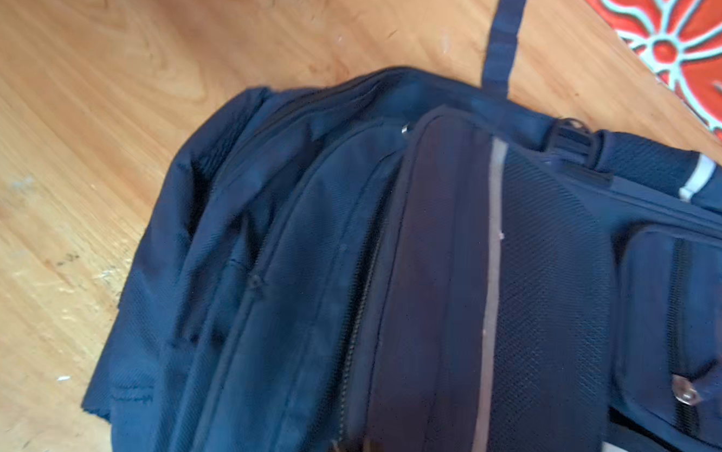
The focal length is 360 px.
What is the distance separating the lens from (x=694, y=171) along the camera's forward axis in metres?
0.262

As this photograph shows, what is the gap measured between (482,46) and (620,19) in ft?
0.582

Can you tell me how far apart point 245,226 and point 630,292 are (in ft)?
0.719

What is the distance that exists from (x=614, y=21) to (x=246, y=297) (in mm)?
443

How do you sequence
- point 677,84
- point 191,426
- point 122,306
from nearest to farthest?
point 191,426 < point 122,306 < point 677,84

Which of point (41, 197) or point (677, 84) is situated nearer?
point (41, 197)

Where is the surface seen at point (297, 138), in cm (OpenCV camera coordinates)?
(-3.1, -3.9, 18.1)

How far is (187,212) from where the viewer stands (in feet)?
0.529

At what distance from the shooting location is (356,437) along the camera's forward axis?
0.089 metres

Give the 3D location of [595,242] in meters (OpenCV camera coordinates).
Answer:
(0.136, 0.010, 0.213)

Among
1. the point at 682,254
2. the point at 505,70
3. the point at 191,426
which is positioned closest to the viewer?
the point at 191,426

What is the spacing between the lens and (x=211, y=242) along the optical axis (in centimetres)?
15.6

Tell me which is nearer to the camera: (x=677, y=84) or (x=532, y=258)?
(x=532, y=258)

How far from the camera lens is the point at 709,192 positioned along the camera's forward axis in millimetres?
259

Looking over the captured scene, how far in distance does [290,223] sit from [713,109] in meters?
0.450

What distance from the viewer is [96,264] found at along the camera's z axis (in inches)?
8.01

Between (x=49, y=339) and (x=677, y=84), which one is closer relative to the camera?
(x=49, y=339)

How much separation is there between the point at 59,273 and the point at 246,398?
145 mm

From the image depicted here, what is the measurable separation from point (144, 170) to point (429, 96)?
18.1 cm

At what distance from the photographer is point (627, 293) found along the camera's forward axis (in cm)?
21.4

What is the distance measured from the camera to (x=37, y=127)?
0.216m

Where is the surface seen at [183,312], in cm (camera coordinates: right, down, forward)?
(-7.3, 3.3, 14.6)

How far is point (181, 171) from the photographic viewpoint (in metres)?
0.163
